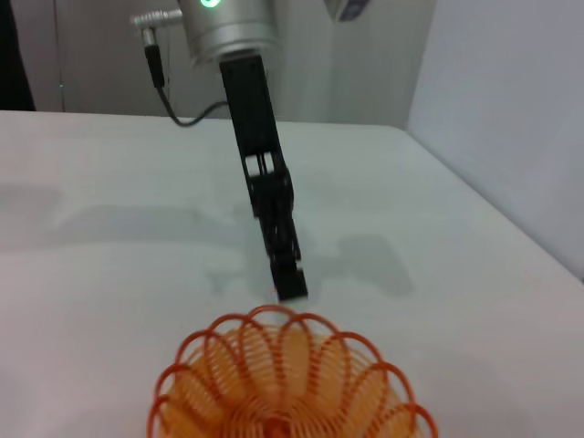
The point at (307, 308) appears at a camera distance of 44.2 cm.
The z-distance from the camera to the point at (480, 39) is 70.2 cm.
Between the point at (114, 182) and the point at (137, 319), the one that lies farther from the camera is the point at (114, 182).
